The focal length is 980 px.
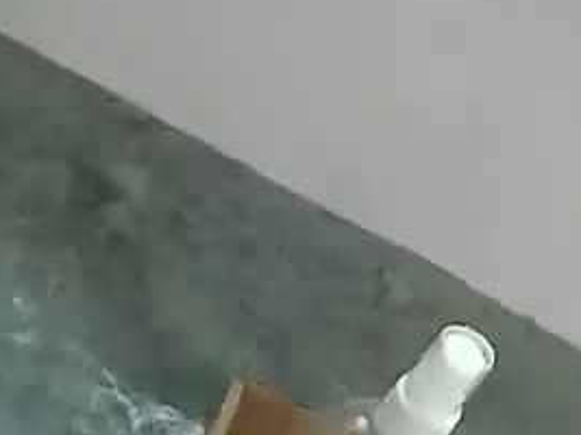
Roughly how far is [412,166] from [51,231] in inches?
7.08

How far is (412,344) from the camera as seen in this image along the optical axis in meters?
0.499

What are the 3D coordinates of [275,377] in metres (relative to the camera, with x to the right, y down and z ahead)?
(-0.007, 0.072, 0.441)

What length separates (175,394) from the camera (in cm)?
40.9

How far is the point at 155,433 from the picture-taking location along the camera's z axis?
0.392 m

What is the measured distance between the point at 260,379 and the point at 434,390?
0.160 meters

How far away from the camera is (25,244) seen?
0.422 m

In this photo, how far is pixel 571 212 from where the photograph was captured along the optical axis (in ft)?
1.639

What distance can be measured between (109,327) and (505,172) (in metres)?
0.207

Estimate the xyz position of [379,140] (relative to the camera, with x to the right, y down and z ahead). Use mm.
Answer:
(43, -37, 489)

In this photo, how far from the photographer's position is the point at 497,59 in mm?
456

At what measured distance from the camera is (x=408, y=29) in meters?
0.453

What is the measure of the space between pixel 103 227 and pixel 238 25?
0.111 meters

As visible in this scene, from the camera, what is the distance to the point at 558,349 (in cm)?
55.3

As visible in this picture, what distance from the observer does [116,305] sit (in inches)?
16.70

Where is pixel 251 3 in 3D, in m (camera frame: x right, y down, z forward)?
(-0.018, -0.095, 0.456)
